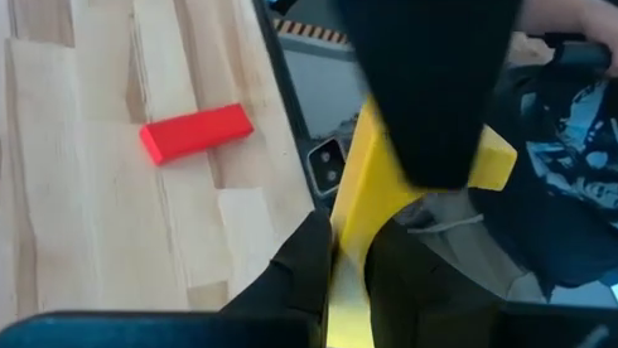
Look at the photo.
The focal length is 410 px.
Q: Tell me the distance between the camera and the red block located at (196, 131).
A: 32 cm
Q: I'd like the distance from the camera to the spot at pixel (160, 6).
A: 37 cm
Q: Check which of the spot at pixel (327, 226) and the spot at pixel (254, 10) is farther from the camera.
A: The spot at pixel (254, 10)
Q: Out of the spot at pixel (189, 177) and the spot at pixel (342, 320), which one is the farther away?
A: The spot at pixel (189, 177)
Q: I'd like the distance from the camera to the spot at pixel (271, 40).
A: 44 cm
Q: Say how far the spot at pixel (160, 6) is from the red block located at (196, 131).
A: 14 cm
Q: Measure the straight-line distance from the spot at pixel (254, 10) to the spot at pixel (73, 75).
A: 22 cm
